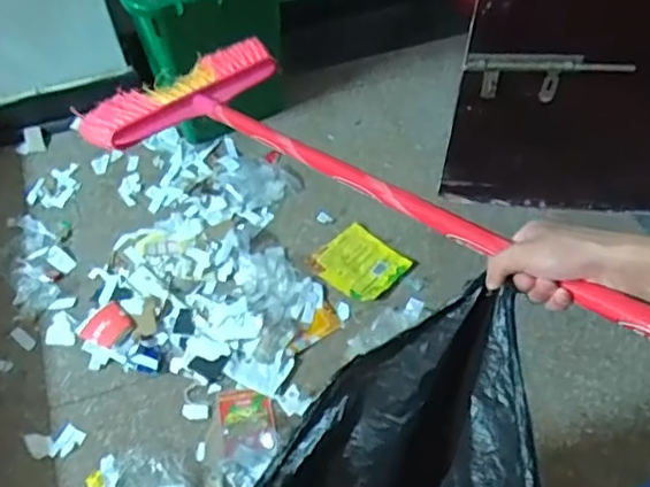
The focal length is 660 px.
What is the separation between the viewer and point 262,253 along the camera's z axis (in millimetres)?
1647

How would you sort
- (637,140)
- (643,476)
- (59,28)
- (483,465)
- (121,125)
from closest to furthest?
(483,465), (121,125), (643,476), (637,140), (59,28)

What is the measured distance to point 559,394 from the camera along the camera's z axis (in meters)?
1.487

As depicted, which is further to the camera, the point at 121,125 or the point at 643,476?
the point at 643,476

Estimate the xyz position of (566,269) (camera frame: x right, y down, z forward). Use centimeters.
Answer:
(18.3, 2.0, 49.9)

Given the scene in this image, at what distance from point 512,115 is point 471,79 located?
155mm

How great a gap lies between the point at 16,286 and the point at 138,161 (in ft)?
1.556

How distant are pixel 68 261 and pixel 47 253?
59mm

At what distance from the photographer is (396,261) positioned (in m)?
1.668

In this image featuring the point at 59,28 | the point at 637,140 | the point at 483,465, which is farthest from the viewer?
the point at 59,28

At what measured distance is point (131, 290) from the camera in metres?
1.624

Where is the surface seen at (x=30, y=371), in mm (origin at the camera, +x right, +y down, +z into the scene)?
(-686, 299, 1539)

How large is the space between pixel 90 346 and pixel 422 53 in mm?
1258

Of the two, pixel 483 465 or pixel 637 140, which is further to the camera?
pixel 637 140

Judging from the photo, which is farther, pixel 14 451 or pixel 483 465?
pixel 14 451

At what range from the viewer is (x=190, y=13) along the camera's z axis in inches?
56.75

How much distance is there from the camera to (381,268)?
1665 millimetres

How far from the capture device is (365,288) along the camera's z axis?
5.318 feet

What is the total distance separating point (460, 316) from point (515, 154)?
1122mm

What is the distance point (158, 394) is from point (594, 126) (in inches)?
46.00

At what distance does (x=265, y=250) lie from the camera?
1.657 metres

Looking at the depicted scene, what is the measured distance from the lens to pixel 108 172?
6.015 feet

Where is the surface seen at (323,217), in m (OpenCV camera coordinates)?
(-0.003, -0.068, 1.743)
